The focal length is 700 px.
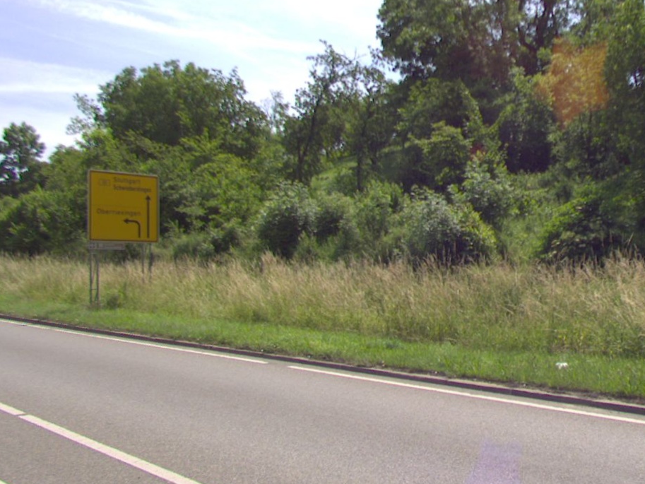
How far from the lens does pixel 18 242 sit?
56887mm

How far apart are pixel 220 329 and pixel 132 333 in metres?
2.59

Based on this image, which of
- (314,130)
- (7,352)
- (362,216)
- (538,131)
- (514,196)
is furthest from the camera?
(314,130)

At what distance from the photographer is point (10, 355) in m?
13.4

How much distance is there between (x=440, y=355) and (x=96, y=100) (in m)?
71.0

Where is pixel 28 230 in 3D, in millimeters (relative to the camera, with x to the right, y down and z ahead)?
(-22042, -796, 59246)

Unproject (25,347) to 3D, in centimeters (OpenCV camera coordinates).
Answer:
(-552, 197, 1463)

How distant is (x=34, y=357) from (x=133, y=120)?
63.4 m

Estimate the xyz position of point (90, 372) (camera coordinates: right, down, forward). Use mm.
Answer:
(-3244, 1818, 10880)

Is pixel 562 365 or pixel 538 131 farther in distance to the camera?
pixel 538 131

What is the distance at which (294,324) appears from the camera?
1447 centimetres

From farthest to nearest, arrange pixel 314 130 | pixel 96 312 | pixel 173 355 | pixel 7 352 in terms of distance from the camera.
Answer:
pixel 314 130 → pixel 96 312 → pixel 7 352 → pixel 173 355

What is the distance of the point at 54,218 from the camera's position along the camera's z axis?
2140 inches

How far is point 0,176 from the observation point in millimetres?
84878

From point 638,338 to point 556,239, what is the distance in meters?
14.4

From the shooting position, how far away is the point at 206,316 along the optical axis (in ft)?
57.3

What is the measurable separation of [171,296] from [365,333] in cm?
833

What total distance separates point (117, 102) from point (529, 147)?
4729 cm

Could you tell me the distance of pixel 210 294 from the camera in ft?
68.9

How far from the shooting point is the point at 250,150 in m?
57.9

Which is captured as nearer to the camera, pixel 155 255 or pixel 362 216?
pixel 362 216

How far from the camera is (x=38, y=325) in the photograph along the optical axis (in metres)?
19.7

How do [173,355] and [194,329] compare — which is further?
[194,329]
